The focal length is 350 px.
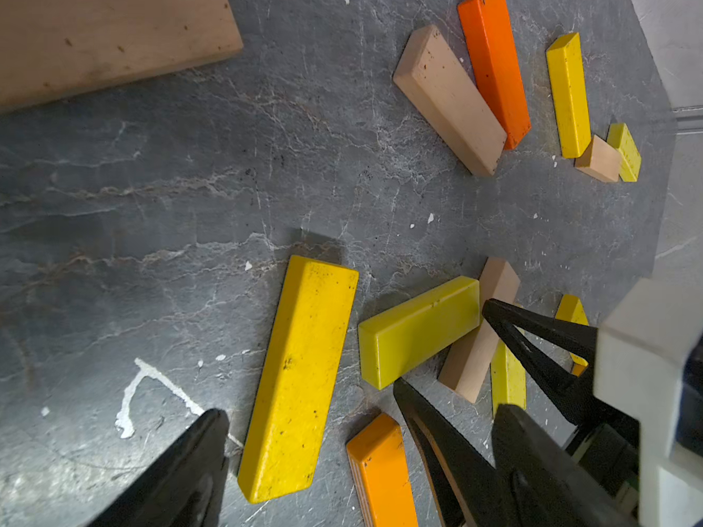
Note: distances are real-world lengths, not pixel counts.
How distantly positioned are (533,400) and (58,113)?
1.260 ft

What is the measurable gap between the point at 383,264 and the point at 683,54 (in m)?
0.60

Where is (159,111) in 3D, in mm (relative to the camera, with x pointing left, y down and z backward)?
(62, -46, -112)

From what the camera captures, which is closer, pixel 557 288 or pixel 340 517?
pixel 340 517

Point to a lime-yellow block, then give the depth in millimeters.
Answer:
(419, 331), 186 millimeters

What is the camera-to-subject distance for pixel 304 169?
0.15 m

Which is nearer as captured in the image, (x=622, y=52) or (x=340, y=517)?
(x=340, y=517)

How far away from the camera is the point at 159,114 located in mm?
112

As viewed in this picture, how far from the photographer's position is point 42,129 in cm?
9.6

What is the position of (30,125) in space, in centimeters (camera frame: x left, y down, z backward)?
(8.6, -3.5, -9.5)

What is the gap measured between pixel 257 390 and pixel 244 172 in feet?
0.26

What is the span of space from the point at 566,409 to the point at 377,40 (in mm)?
199

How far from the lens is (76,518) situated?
120mm

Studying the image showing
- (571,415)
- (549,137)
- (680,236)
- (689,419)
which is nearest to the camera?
(689,419)

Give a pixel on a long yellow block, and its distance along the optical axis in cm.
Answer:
(298, 380), 14.5 cm

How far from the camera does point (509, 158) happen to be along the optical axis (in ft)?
0.81

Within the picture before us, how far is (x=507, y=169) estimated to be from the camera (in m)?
0.25

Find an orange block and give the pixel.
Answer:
(383, 490)

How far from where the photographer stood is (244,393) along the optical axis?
0.15 metres

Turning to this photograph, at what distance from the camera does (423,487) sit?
243 mm
